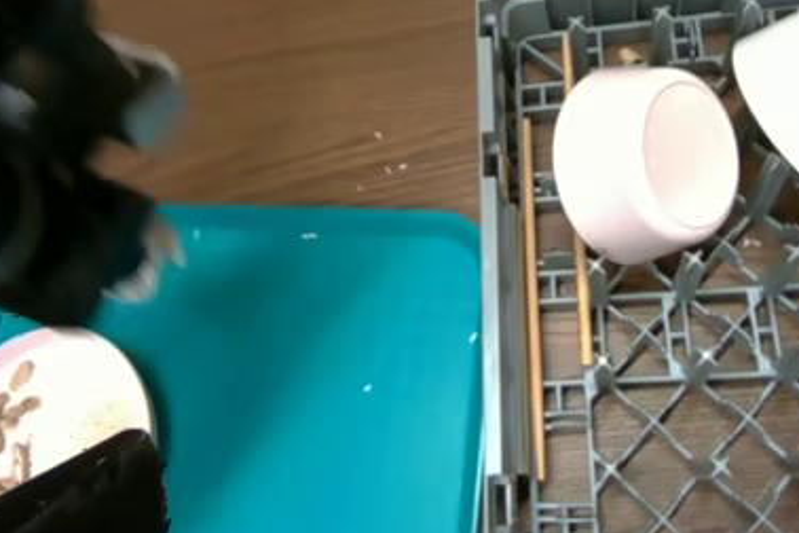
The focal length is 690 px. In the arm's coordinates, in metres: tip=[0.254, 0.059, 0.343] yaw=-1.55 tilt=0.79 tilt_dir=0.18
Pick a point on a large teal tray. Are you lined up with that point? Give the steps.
Large teal tray: at (303, 341)
Going straight down, the gripper lands at: (582, 471)
Gap right in the image ≈ -0.192 m
Gap up in the image ≈ 0.086 m
Image right, in the arm's axes = (cos(yaw), sin(yaw)) = (cos(-1.55), sin(-1.55)) = (0.021, -1.000)
Image up, in the arm's axes = (-sin(yaw), cos(yaw)) = (1.000, 0.021)
Move = gap right × image right + gap up × image up = -0.192 × (0.021, -1.000) + 0.086 × (1.000, 0.021) = (0.082, 0.194) m
New position = tip + move = (0.254, 0.059) + (0.082, 0.194) = (0.336, 0.253) m
Length of the move = √(0.082² + 0.194²) = 0.211 m
Lined up (within 0.02 m)? 0.211 ≥ 0.02, so no
